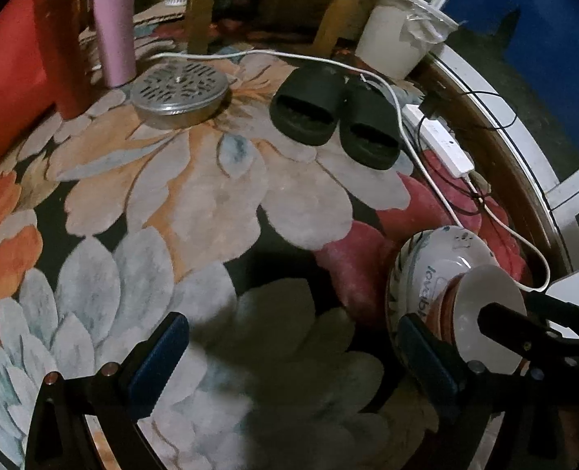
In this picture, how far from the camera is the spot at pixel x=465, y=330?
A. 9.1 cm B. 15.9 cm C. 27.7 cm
B
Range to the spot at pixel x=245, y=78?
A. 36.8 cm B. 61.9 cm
A
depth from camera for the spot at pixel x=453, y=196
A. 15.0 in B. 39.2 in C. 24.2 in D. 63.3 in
A
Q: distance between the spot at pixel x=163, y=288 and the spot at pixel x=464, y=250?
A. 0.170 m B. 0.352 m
B
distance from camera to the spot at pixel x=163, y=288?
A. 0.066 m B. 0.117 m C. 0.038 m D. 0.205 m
D
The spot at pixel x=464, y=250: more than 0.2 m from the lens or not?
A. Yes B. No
A
